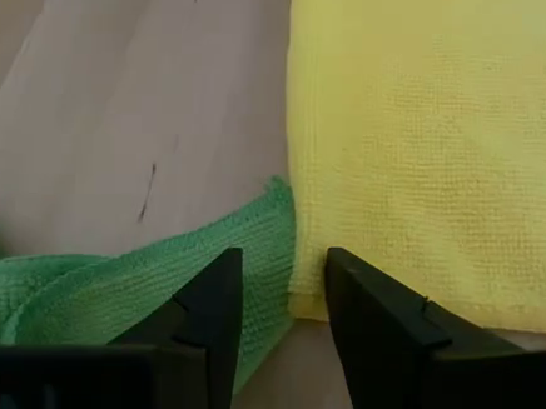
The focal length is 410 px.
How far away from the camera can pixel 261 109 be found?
147 millimetres

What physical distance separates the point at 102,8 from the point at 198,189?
0.100 meters

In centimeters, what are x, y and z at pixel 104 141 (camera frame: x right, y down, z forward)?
(-6.1, -2.3, 14.2)

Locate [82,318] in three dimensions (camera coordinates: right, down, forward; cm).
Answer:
(-5.5, 3.3, 11.3)

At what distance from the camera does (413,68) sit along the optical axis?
145 mm

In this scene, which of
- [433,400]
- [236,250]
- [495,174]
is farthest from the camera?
[495,174]

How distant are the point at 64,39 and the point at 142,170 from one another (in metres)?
0.075

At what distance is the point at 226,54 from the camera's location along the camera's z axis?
0.157 metres

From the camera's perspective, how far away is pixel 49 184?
5.36 inches

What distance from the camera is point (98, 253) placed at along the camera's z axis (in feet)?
0.414

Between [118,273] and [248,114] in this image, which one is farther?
[248,114]

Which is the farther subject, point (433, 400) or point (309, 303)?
point (309, 303)

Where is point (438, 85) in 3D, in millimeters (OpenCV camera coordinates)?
(56, -41, 142)

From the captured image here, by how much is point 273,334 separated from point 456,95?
0.099 m

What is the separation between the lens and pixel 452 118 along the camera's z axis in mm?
137

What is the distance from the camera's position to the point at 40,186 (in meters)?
0.136

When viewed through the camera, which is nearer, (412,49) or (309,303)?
(309,303)

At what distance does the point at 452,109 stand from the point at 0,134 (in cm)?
16.2

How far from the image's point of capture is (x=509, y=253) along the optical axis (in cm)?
12.1

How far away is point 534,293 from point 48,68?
0.186 metres

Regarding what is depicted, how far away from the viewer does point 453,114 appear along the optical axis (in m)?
0.138

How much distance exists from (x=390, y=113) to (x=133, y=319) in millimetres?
105

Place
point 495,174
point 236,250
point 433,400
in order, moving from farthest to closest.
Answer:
point 495,174 > point 236,250 > point 433,400
